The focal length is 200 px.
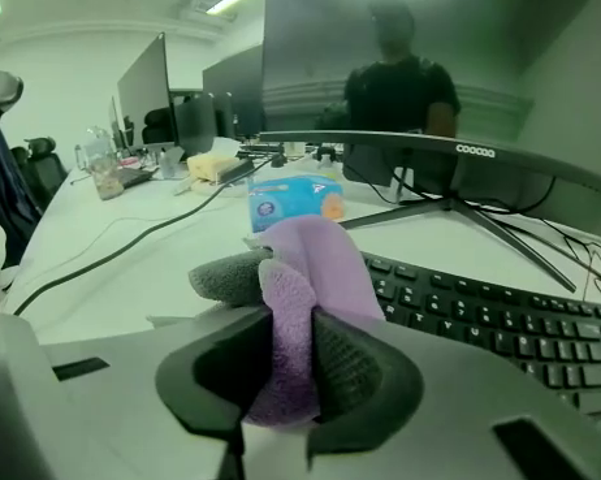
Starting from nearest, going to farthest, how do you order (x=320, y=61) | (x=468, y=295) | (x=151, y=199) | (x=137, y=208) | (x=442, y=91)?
(x=468, y=295) < (x=442, y=91) < (x=320, y=61) < (x=137, y=208) < (x=151, y=199)

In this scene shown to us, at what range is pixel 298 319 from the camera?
0.336 ft

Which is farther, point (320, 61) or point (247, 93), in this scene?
point (247, 93)

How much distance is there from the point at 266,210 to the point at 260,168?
28.9cm

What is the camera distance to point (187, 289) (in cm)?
18.6

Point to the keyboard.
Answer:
[524,329]

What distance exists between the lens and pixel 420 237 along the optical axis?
24.1 centimetres

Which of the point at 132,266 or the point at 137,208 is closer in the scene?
the point at 132,266

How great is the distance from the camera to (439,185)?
0.31 metres

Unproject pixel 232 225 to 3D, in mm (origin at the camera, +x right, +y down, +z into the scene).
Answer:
(-104, -20, 291)

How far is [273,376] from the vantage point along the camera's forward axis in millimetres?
102

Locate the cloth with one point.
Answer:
(314, 272)

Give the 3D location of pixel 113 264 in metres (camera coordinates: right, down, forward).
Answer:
(-0.251, 0.042, 0.208)

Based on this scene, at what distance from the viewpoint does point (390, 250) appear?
226 mm

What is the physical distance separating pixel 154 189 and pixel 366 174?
1.887 feet

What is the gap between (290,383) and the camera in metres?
0.10

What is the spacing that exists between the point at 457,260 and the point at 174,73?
495.2 centimetres

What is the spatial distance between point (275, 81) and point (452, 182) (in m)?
0.33

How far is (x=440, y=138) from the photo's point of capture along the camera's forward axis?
0.18 meters
